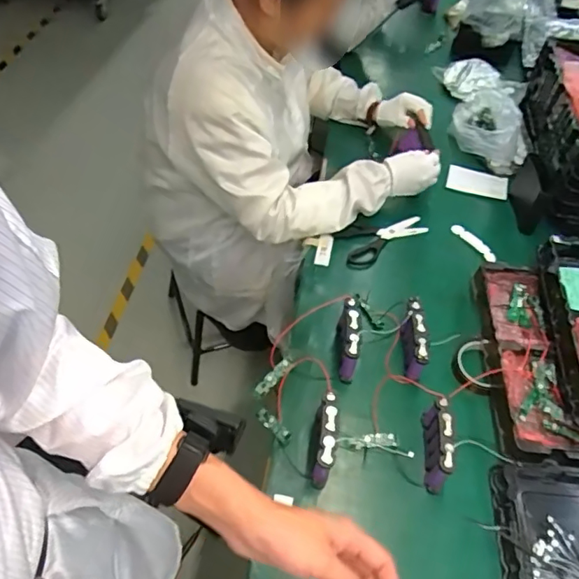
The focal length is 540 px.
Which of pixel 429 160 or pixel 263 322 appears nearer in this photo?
pixel 429 160

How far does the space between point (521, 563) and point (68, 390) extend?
0.607 m

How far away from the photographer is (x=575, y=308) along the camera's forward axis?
88.0cm

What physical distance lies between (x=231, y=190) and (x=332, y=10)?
0.368m

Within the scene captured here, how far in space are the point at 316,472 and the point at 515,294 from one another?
496 mm

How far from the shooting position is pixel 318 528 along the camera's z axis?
1.462ft

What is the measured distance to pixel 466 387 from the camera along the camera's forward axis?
866 mm

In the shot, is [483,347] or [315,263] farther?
[315,263]

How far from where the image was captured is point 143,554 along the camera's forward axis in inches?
25.92

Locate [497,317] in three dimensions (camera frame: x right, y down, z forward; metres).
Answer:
(0.365, 0.050, 0.935)

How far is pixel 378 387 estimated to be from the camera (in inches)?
34.32

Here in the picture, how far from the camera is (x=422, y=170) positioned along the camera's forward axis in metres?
1.053

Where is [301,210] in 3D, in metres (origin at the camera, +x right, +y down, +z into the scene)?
(0.023, -0.154, 1.044)

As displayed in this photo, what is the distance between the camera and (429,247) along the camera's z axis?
1.086 m

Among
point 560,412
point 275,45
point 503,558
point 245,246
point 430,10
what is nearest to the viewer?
point 503,558

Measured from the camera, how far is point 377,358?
36.22 inches

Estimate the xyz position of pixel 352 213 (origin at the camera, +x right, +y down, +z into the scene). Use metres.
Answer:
(0.125, -0.150, 1.061)

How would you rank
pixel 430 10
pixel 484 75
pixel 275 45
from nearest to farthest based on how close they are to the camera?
pixel 275 45, pixel 484 75, pixel 430 10

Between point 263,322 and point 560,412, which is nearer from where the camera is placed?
point 560,412

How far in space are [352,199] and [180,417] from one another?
690 millimetres

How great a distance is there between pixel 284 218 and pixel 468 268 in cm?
36.6

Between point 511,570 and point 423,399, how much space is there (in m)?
0.262

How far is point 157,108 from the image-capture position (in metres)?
1.082
